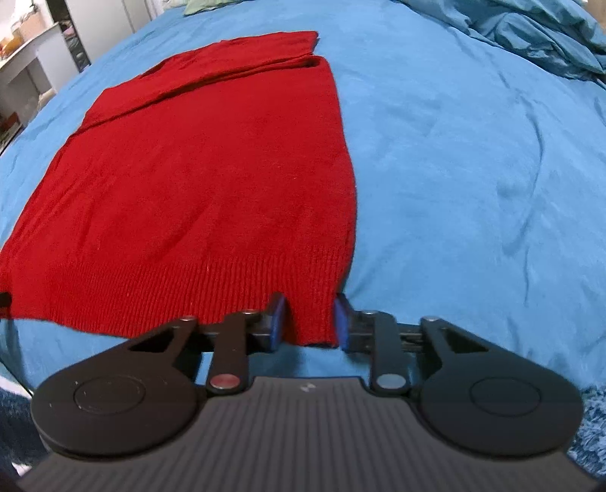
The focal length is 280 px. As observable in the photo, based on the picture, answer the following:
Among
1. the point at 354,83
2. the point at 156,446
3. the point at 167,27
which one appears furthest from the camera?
the point at 167,27

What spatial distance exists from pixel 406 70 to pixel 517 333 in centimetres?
33.5

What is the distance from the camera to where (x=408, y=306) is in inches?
6.26

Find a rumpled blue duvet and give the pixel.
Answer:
(530, 34)

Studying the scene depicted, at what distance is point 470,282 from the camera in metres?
0.158

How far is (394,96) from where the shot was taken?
274 mm

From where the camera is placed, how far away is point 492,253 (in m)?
0.164

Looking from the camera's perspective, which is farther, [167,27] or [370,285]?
[167,27]

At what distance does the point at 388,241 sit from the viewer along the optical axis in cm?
18.5

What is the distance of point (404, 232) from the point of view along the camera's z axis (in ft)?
0.614

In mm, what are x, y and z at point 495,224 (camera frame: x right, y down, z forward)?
(137, -16, 174)

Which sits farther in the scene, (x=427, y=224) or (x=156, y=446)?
(x=427, y=224)

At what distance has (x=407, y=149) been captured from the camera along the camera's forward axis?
0.231 meters

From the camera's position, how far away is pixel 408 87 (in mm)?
282

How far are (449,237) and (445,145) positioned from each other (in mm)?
102

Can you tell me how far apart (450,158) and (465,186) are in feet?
0.110

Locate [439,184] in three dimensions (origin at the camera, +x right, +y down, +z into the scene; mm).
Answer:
(104, -49, 204)

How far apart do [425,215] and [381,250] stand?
0.149 ft
